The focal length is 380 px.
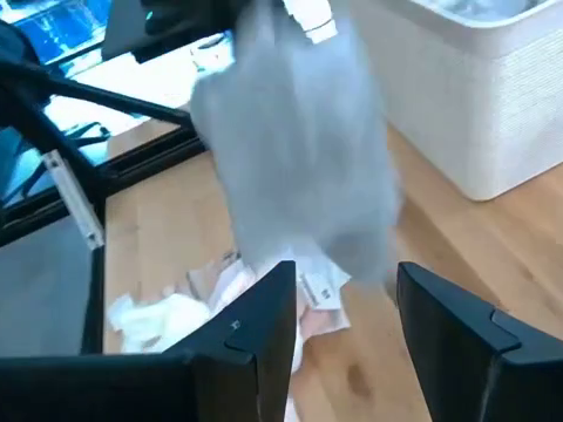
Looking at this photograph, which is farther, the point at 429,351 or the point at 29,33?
the point at 29,33

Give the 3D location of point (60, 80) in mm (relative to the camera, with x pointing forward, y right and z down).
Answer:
(528, -288, -172)

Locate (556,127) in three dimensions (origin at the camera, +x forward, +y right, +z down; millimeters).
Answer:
(350, 272, -83)

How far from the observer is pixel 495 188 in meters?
0.390

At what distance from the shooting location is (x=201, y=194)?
583mm

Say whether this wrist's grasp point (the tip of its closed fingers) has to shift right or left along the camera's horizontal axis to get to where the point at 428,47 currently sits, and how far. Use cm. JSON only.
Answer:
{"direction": "right", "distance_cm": 10.9}

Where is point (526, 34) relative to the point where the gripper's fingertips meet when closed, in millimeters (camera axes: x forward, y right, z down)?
(148, 154, -146)

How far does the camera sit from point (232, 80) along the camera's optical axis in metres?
0.173

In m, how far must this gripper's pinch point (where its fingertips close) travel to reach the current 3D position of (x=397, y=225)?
0.343

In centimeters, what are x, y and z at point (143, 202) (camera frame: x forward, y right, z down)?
(61.5, -21.2, -1.4)

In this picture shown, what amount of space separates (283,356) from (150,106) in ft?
1.857

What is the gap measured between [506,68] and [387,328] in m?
0.248

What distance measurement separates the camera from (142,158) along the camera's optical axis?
0.674 m

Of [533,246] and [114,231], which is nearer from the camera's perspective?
[533,246]

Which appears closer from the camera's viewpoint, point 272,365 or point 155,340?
point 272,365

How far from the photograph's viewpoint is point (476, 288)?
35.3 centimetres

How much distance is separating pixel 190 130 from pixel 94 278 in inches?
10.91

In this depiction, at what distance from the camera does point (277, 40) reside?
16.5 centimetres

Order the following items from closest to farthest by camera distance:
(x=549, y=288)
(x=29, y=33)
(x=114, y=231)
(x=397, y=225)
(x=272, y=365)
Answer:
(x=272, y=365)
(x=549, y=288)
(x=397, y=225)
(x=114, y=231)
(x=29, y=33)

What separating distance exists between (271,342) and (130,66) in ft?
3.531

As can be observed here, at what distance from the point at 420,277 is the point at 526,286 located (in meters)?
0.322

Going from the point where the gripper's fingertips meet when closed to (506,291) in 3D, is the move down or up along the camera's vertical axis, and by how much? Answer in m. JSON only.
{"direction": "down", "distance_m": 0.058}

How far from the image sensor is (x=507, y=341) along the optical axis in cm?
6.0

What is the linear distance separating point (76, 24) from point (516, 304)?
356.7 cm

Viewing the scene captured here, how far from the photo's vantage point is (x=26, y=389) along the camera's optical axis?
0.122 feet

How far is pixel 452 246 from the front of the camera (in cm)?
39.0

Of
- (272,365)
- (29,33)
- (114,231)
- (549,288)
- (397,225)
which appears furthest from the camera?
(29,33)
